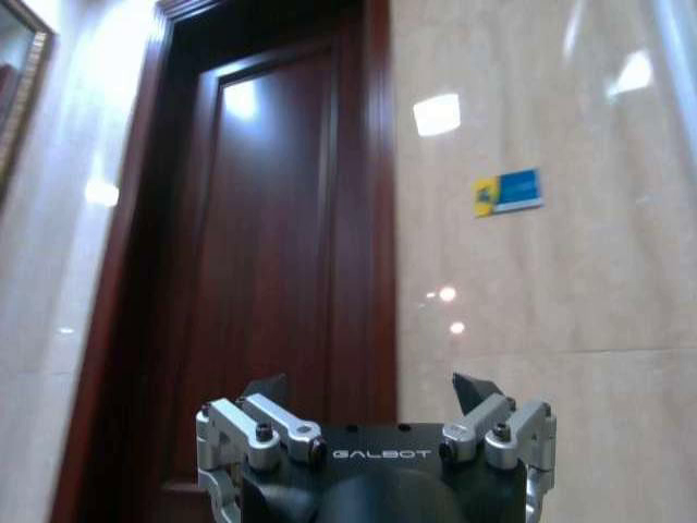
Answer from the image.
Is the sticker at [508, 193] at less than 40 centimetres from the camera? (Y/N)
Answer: N
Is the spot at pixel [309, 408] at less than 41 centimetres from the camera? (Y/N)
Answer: N
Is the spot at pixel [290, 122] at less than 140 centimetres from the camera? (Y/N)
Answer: Y
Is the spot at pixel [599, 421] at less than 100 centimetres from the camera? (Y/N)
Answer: Y
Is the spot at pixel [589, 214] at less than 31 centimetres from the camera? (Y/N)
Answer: N
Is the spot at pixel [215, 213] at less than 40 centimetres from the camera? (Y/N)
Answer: N
